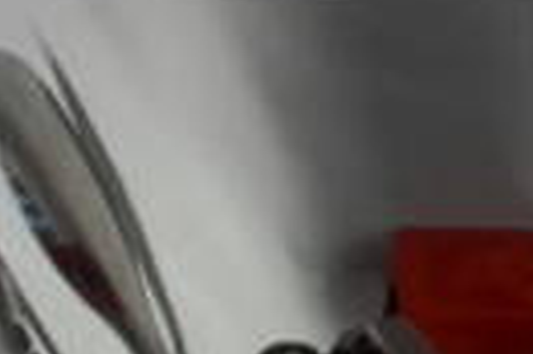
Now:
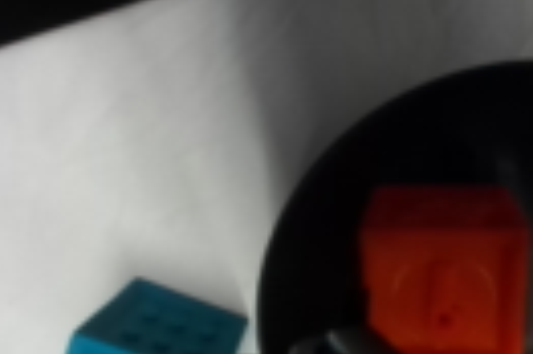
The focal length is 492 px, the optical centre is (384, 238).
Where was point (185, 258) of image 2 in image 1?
out of view
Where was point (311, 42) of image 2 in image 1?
out of view
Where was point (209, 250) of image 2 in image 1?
out of view
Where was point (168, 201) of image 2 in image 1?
out of view
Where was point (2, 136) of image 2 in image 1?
out of view
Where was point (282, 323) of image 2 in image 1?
out of view
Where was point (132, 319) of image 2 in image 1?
out of view
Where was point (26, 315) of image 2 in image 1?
out of view
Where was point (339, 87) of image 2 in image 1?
out of view
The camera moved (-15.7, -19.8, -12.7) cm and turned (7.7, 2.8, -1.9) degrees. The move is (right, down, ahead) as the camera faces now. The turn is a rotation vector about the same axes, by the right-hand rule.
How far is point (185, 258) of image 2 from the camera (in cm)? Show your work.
Same point in image 1: out of view, so can't triangulate
Depth: about 22.1 cm
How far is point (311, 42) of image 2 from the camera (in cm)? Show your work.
Same point in image 1: out of view, so can't triangulate
Depth: about 19.8 cm
